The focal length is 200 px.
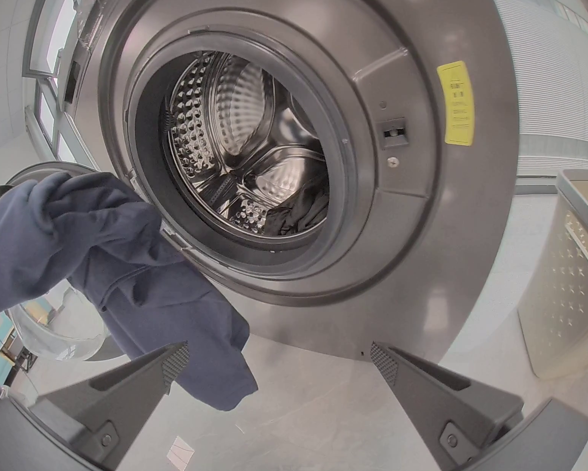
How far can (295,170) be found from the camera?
485 millimetres

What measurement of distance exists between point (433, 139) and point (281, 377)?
54.7cm

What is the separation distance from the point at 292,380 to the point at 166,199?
0.494 metres

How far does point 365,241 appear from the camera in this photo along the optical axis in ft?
0.629

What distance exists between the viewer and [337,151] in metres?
0.146

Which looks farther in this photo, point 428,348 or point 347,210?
point 428,348

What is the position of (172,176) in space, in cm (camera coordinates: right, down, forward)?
(-21.7, -10.9, 31.1)

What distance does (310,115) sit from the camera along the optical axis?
0.135m

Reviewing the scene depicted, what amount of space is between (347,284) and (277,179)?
1.215 feet

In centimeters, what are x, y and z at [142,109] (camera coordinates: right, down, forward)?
(-18.6, -16.3, 18.0)

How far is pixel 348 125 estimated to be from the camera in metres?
0.132

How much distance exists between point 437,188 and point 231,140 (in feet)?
1.722

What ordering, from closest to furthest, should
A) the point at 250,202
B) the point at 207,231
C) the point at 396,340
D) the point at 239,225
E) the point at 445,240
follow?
the point at 445,240 < the point at 396,340 < the point at 207,231 < the point at 239,225 < the point at 250,202

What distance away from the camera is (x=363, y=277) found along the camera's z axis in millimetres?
224

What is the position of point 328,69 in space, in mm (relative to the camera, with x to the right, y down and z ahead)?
(26, -114, 112)

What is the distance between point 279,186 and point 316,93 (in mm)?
419

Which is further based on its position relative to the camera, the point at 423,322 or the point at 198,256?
the point at 198,256

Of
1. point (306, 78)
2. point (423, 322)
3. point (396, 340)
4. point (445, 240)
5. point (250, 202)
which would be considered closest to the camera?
point (306, 78)

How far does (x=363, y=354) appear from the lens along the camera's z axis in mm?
371

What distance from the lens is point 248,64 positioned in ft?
1.180

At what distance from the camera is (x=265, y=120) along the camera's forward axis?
41.7 centimetres

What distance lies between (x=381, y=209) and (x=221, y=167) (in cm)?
52.8

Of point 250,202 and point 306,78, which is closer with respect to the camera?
point 306,78
